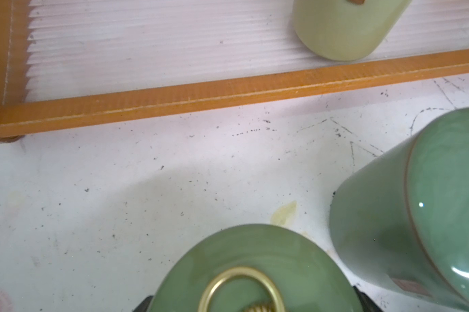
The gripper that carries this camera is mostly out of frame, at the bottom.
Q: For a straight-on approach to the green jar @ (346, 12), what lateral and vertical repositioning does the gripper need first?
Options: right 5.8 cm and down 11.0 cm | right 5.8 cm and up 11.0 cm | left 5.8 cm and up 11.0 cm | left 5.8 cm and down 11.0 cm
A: right 5.8 cm and up 11.0 cm
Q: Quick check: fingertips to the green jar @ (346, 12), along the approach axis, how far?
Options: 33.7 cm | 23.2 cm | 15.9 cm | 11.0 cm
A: 11.0 cm
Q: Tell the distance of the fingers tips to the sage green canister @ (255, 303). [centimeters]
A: 2.6 cm
